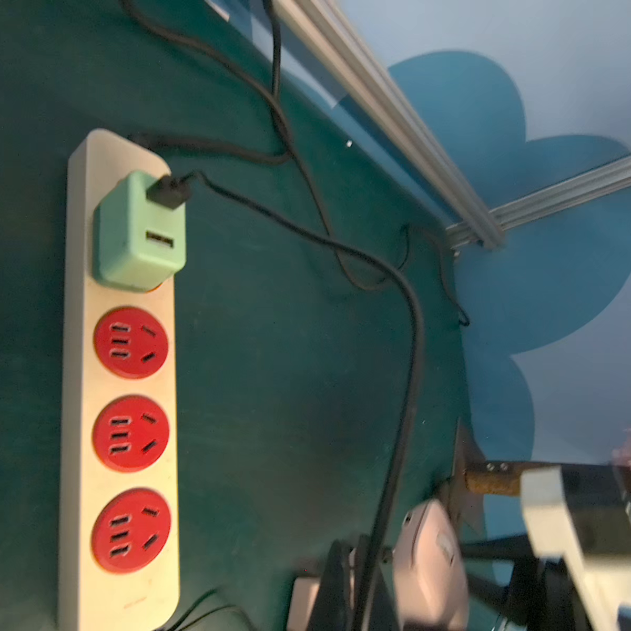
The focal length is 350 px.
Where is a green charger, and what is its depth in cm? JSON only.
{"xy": [138, 229], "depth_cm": 15.2}
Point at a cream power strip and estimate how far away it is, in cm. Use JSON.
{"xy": [117, 463], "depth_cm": 16.9}
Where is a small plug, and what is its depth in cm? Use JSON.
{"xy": [170, 191], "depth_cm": 15.5}
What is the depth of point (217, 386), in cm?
25.5
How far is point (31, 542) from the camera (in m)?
0.165
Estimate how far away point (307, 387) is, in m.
0.330
